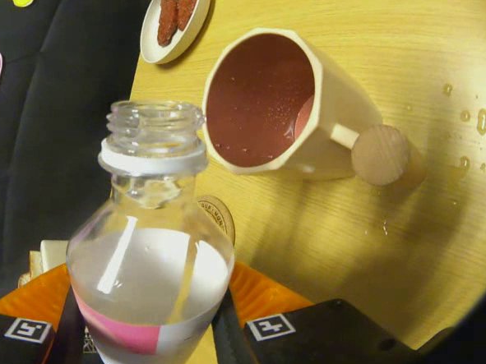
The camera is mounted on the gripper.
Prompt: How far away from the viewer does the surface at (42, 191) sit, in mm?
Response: About 521 mm.

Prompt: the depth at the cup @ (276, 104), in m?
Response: Somewhere near 0.211 m.

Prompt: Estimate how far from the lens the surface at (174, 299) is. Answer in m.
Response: Close to 0.084 m.

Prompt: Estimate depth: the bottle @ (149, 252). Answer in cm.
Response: About 8.2 cm.

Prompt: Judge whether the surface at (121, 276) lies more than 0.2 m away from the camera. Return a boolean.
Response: False

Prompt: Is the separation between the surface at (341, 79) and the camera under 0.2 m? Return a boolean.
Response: True

